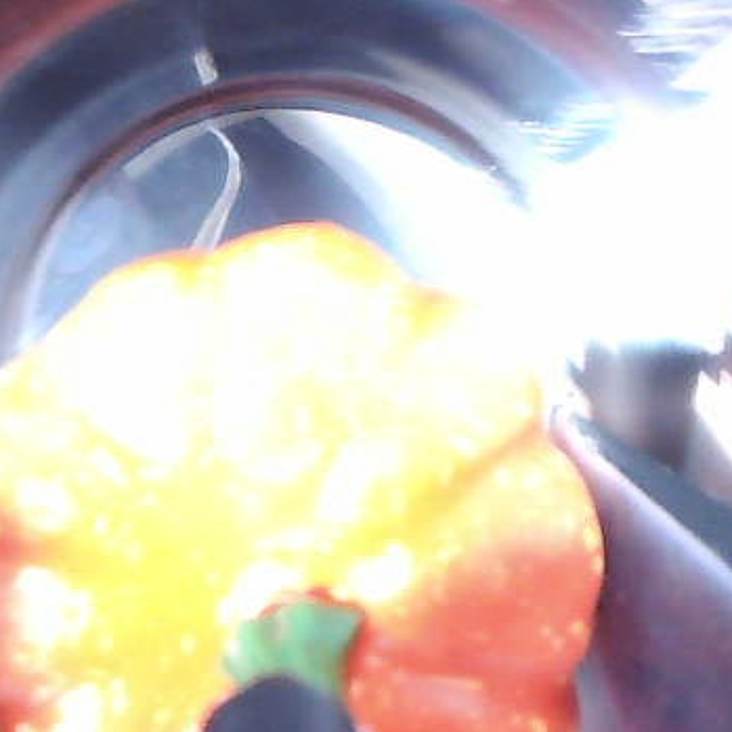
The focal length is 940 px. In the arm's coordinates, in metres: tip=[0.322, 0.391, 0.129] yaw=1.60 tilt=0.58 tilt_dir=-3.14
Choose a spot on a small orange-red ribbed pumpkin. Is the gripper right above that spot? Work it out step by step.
Small orange-red ribbed pumpkin: pixel (269, 504)
Going straight down, the gripper lands at: (263, 433)
Offset right in the picture ~ 0.000 m
Offset up in the picture ~ -0.008 m
Picture right, in the arm's axes = (cos(yaw), sin(yaw)) = (cos(1.60), sin(1.60)) = (-0.029, 1.000)
Picture up, in the arm's axes = (-sin(yaw), cos(yaw)) = (-1.000, -0.029)
Move = offset right * picture right + offset up * picture up = 0.000 * (-0.029, 1.000) + (-0.008) * (-1.000, -0.029) = (0.008, 0.000) m
New position = tip + move = (0.322, 0.391) + (0.008, 0.000) = (0.330, 0.391) m
Length of the move = sqrt(0.008**2 + 0.000**2) = 0.008 m
Lined up (within 0.02 m)? 0.008 < 0.02, so yes
